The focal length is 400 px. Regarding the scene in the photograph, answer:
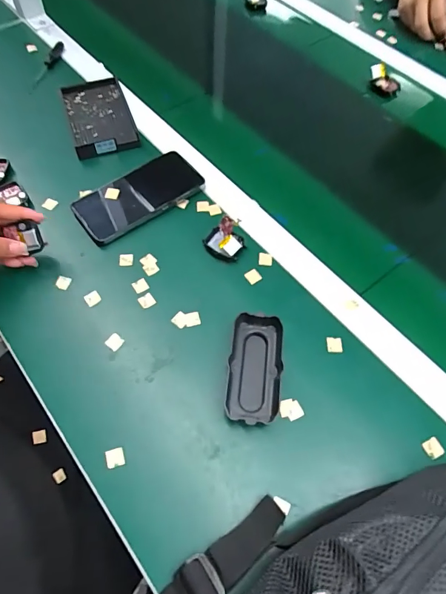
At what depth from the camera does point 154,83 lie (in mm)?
1117

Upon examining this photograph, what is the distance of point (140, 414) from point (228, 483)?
104mm

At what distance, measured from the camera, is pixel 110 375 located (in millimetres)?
407

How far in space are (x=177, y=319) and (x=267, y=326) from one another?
0.099 m

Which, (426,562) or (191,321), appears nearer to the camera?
(426,562)

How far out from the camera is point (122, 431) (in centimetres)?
37.9

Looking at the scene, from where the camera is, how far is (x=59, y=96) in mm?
594

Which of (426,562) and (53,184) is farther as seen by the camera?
(53,184)

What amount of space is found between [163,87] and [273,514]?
3.619ft

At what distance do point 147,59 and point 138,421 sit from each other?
0.981m

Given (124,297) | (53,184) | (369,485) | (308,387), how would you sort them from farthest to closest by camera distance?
(53,184) > (124,297) > (308,387) > (369,485)

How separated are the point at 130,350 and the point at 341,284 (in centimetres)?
24.7

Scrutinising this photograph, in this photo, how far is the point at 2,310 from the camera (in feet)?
1.471

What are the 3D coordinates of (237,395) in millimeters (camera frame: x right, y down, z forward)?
(14, 98, 398)

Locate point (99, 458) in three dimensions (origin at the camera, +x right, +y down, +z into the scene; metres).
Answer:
(-0.115, 0.150, 0.369)

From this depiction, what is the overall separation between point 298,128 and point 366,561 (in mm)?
1507

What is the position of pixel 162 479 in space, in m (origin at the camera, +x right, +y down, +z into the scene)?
(-0.055, 0.167, 0.364)

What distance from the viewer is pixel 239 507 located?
352mm

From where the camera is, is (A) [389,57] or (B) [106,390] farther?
(A) [389,57]

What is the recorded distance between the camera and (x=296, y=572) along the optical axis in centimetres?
29.0

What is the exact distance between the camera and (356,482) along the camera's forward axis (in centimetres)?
36.6

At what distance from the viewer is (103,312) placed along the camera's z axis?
44.6cm

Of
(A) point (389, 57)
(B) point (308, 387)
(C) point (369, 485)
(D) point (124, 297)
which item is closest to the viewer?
(C) point (369, 485)
